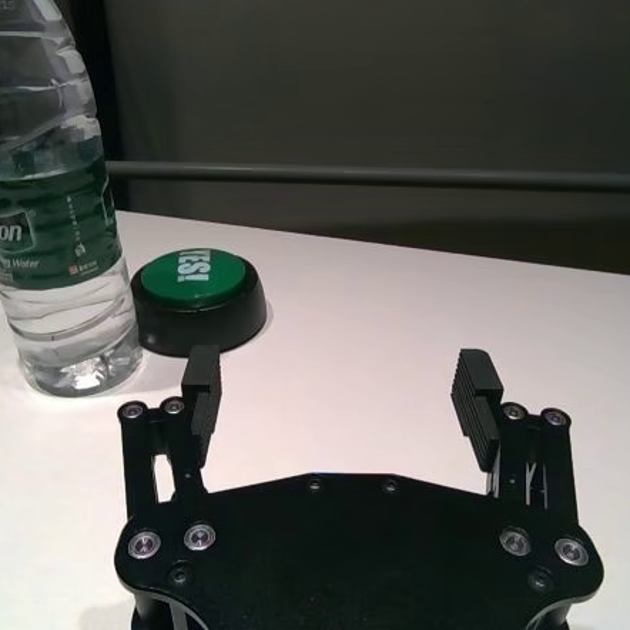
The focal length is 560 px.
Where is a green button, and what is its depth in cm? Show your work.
Position in the image: (194, 277)
Edge pixels: (141, 277), (244, 277)
Apparent size = 244 - 141 = 103 px
Physical size ≈ 6.3 cm
Depth = focal length · physical size / apparent size = 560 · 6.3 / 103 = 34.3 cm
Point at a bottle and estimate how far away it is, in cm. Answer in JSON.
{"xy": [7, 70], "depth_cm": 22.0}
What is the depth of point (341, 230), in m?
1.009
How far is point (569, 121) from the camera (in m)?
0.830
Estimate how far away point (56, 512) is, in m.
0.240
